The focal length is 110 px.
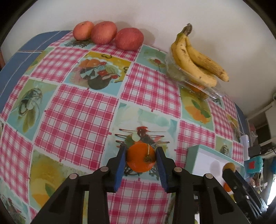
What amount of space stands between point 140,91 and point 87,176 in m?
0.17

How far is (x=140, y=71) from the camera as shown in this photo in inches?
8.87

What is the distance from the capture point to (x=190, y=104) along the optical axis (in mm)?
237

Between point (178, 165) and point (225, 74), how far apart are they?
0.946 ft

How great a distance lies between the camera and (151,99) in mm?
201

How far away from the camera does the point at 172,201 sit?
0.478 ft

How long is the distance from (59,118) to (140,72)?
0.19 m

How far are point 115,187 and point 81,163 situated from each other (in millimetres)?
97

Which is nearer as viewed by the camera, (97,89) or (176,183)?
(176,183)

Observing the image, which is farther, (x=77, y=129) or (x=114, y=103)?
(x=114, y=103)

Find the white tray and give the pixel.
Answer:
(207, 153)

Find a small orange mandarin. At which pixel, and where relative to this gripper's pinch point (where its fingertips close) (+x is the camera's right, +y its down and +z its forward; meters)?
[140, 157], offset (0.001, 0.003, -0.024)

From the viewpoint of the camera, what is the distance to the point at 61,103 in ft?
0.48

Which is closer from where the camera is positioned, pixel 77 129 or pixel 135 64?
pixel 77 129

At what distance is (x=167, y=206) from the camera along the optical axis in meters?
0.14

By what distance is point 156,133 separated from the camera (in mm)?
183

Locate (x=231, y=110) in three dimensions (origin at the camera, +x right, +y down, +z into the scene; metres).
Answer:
(0.401, -0.045, 0.337)

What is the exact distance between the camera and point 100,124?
0.16 metres

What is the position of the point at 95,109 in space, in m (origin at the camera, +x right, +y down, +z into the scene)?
(-0.074, -0.019, 0.163)
